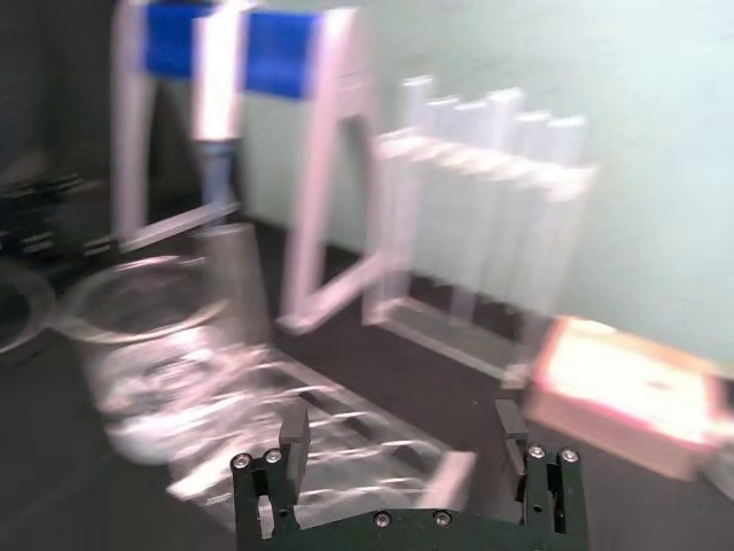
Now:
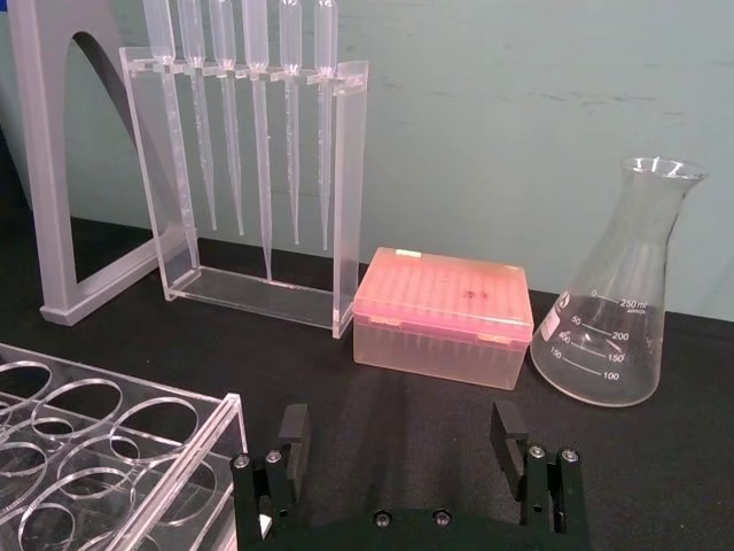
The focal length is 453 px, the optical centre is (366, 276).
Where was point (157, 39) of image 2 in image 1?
[415, 132]
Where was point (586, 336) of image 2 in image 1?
out of view
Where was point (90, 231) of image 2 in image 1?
hidden
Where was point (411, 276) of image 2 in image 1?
[596, 354]
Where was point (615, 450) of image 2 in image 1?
out of view
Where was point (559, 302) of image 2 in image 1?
out of view
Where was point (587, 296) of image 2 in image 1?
out of view
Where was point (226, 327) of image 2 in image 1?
[422, 360]
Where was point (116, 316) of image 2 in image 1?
[337, 331]
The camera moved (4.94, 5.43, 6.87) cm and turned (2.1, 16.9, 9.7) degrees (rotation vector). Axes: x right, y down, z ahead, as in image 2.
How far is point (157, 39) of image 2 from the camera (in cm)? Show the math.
In image 1: (415, 132)
Lens distortion: small
With the camera's turn undone = (415, 132) rotated by (-2.1, -16.9, -9.7) degrees = (257, 153)
Parallax in y = 153 - 39 = 114 px
Pixels from centre = 153 - 276 = -123 px
Depth = (focal length * move down - pixels from centre * move ahead) / parallax = (453 * 5.43 - (-123) * 6.87) / 114 = (2459.79 - (-845.01)) / 114 = 3304.8 / 114 = 29.0 cm
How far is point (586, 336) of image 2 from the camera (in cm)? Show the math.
In image 1: out of view, so can't triangulate
Depth by eye ≈ 28.7 cm
